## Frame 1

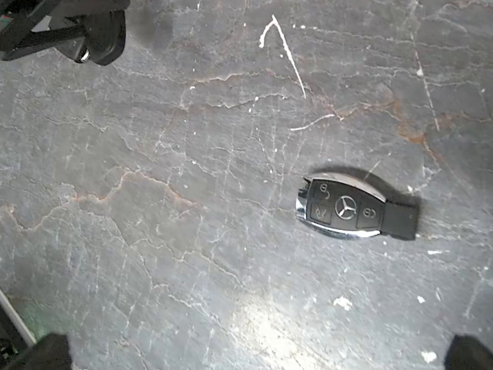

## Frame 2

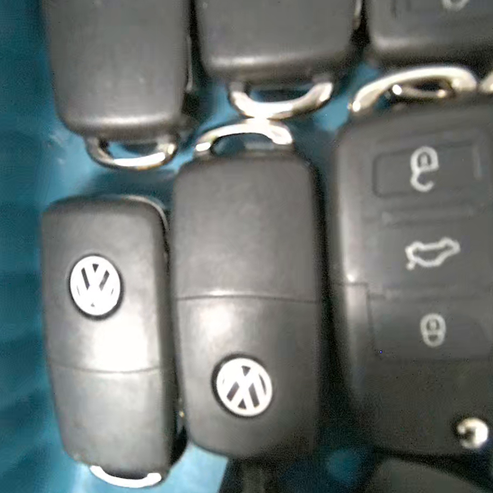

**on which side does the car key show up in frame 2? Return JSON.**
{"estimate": "left"}

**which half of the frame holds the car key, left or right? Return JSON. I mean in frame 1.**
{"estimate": "right"}

